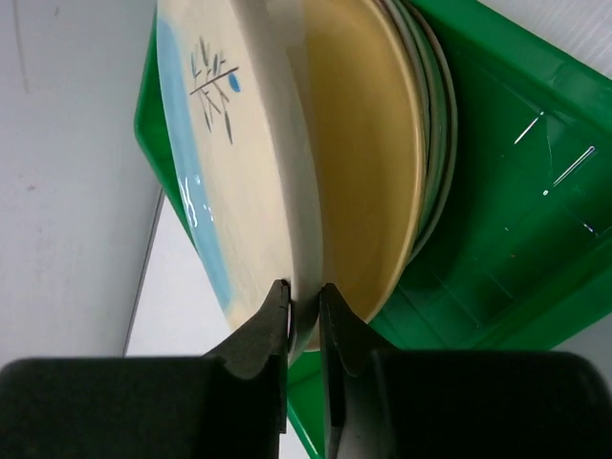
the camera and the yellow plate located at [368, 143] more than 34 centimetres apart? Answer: No
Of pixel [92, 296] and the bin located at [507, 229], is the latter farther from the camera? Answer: No
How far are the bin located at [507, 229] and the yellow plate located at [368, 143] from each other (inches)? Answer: ~3.4 inches
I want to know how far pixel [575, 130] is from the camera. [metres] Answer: ~0.165 metres
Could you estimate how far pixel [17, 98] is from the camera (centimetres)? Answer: ~39.6 centimetres
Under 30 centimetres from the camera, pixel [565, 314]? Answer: Yes
